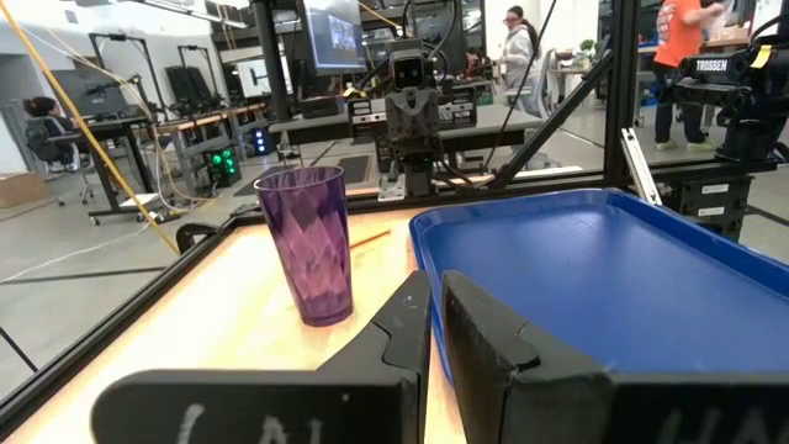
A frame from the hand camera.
Prompt: How far is the purple cup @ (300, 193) from the end effector fingertips?
Response: 280 mm

